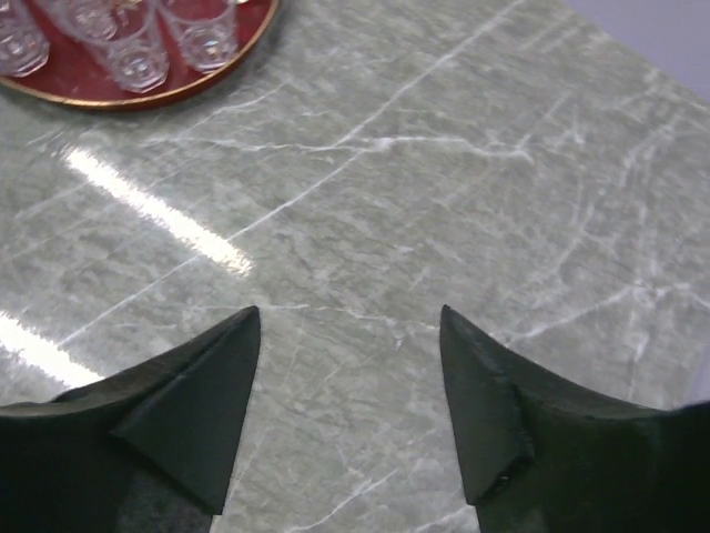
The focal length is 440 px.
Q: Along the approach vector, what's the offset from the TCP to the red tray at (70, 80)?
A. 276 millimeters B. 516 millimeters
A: A.
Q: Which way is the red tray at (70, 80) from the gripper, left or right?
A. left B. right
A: A.
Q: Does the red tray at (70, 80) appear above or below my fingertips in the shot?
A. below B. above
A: B.
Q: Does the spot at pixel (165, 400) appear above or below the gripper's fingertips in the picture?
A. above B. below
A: B.
